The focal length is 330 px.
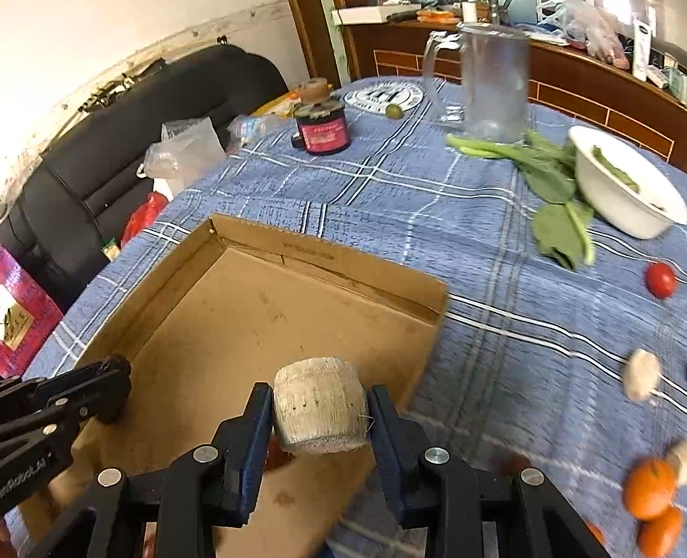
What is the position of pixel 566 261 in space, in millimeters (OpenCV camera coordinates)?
(165, -16, 201)

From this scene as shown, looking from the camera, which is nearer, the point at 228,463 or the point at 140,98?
the point at 228,463

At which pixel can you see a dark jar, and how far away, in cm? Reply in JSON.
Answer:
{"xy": [322, 129], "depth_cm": 34.3}

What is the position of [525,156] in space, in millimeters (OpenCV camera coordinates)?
(191, -131, 288)

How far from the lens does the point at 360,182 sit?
31.6 cm

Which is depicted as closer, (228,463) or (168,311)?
(228,463)

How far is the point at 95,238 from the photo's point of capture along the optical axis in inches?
31.45

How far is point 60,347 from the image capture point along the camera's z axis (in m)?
0.226

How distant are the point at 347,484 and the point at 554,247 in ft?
0.708

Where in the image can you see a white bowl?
(625,191)

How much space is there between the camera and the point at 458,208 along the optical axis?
0.267m

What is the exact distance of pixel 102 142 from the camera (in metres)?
0.757

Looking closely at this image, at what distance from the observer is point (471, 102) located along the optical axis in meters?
0.307

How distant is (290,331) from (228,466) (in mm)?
148

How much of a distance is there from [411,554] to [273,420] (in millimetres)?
108

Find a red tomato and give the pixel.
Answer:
(661, 279)

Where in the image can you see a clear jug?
[495,84]

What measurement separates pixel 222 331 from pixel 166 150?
606mm

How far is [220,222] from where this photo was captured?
0.258m

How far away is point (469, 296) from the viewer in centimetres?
21.2

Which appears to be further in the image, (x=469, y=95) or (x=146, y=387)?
(x=469, y=95)
